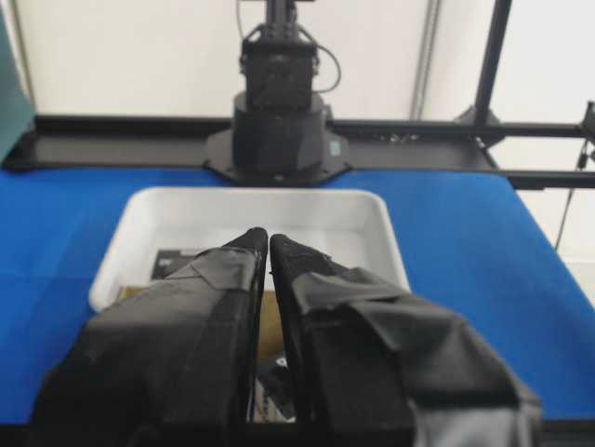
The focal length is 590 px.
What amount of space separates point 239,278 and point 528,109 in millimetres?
1433

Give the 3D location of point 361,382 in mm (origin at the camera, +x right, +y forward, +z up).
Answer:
(8, 60, -17)

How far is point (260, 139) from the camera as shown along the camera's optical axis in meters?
0.73

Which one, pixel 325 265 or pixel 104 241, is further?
pixel 104 241

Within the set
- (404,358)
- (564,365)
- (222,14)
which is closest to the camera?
(404,358)

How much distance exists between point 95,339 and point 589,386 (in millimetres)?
523

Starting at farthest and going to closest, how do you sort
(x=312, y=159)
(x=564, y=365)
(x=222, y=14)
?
(x=222, y=14)
(x=312, y=159)
(x=564, y=365)

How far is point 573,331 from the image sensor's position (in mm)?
552

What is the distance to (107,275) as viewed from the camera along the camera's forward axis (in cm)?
52.7

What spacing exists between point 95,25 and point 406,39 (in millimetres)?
654

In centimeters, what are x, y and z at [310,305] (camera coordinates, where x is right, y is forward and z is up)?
(0.3, 7.9, -1.1)

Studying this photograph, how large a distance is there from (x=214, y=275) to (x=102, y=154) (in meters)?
0.78

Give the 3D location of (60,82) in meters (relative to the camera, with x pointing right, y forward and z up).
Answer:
(-0.494, 1.290, 0.301)

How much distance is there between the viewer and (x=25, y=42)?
4.038 ft

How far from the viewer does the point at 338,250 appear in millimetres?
636

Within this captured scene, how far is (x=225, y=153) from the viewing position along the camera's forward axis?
0.80 meters

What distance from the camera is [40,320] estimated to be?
53.0 centimetres

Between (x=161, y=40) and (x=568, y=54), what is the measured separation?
894 millimetres

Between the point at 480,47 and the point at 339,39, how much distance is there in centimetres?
31.2

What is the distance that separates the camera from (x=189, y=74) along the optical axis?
4.223 feet

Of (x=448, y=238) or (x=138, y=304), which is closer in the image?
(x=138, y=304)

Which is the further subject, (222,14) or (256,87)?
(222,14)

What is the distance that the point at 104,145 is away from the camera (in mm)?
855
